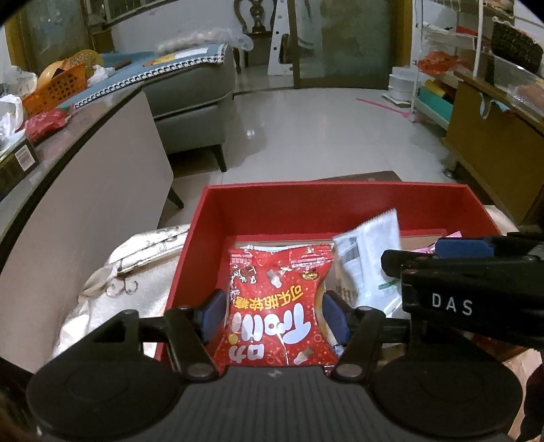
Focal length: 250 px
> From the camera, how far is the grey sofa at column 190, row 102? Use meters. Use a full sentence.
The grey sofa at column 190, row 102 has a depth from the camera of 0.618 m.
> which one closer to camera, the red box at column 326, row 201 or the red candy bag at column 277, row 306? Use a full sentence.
Of the two, the red box at column 326, row 201 and the red candy bag at column 277, row 306, the one nearest the camera is the red candy bag.
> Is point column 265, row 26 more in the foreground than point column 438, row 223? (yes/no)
no
